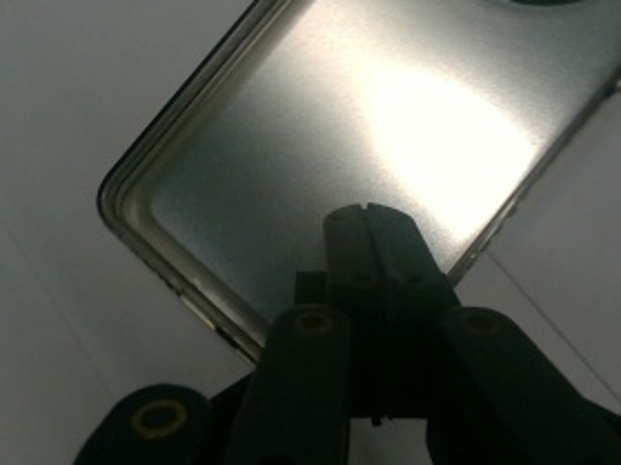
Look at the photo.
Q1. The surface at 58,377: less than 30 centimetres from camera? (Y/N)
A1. Y

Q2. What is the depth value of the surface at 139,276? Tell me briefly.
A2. Roughly 12.4 centimetres from the viewpoint.

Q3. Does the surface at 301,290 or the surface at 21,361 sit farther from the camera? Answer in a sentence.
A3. The surface at 21,361 is deeper.

